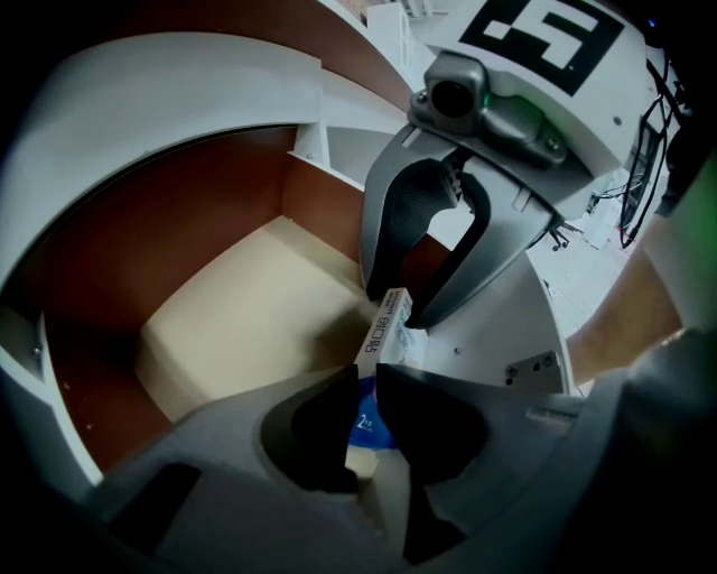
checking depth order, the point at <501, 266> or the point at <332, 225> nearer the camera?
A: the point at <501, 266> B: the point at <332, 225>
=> A
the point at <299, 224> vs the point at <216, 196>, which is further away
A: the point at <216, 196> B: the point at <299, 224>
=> B
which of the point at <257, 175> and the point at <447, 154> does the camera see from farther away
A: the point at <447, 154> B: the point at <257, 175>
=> B
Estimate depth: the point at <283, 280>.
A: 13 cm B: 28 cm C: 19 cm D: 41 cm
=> C
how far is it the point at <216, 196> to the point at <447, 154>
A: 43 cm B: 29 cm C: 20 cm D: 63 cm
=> C
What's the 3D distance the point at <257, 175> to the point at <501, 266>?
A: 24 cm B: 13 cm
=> A
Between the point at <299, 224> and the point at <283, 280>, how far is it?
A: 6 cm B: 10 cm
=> B
